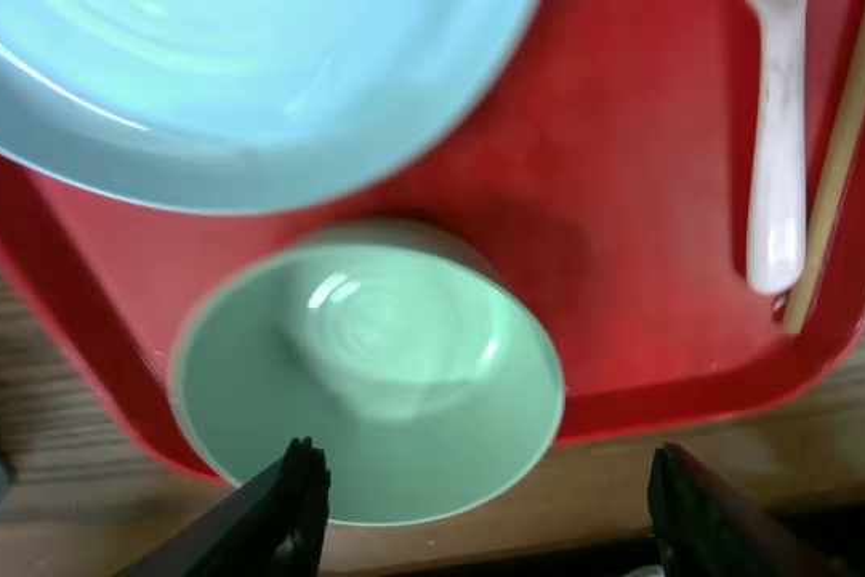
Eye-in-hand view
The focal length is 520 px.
Am I, at my fingertips, closer than 7.6 in to the bowl at pixel (366, 347)? Answer yes or no. Yes.
